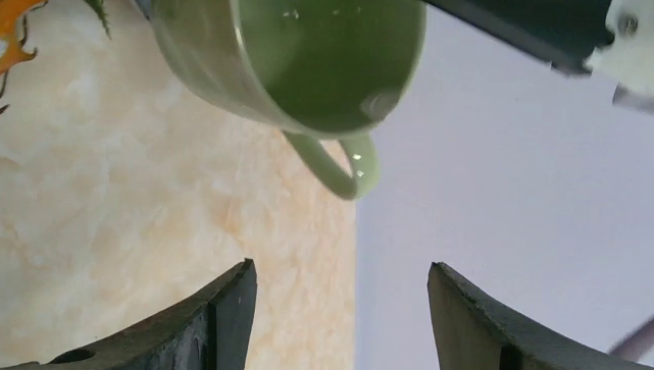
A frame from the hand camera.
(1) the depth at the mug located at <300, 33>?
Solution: Roughly 0.227m.
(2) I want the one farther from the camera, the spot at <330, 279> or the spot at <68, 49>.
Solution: The spot at <330, 279>.
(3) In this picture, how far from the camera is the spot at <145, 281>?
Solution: Roughly 0.301m.
